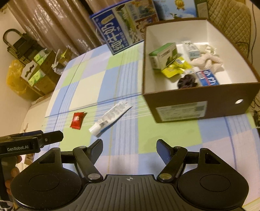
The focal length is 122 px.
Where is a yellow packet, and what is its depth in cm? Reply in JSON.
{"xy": [176, 67], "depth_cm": 33.6}
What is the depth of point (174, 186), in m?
0.050
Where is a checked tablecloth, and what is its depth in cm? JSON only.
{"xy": [130, 133], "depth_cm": 31.1}
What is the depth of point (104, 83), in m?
0.455
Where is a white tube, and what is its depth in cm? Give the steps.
Position in the image: (110, 117)
Edges: (91, 134), (127, 102)
Span in the image = √((127 − 91)² + (134 − 102)²) = 48 px
Actual span ≈ 14.0 cm
Depth = focal length × actual span / span in the image = 122 × 14.0 / 48 = 35.6 cm
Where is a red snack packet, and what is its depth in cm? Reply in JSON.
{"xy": [77, 120], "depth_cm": 38.6}
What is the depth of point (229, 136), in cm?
20.5
